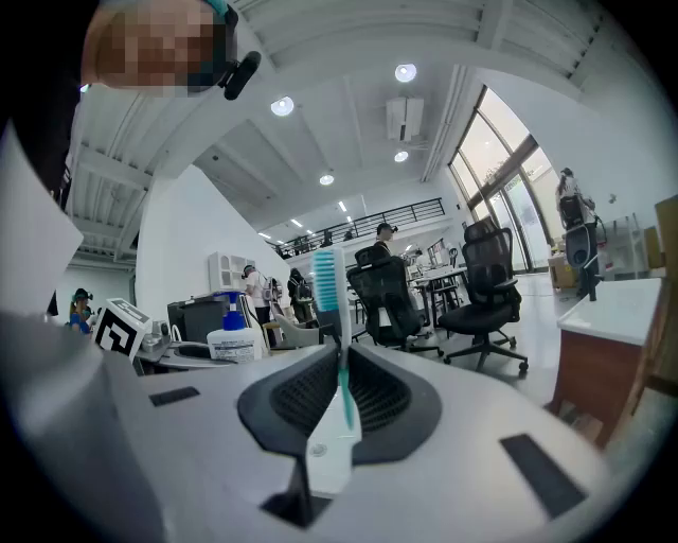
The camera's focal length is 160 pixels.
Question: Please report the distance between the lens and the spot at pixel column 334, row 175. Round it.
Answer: 6.1 m

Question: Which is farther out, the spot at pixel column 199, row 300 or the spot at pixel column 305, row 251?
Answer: The spot at pixel column 305, row 251

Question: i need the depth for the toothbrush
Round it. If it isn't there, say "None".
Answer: 0.1 m

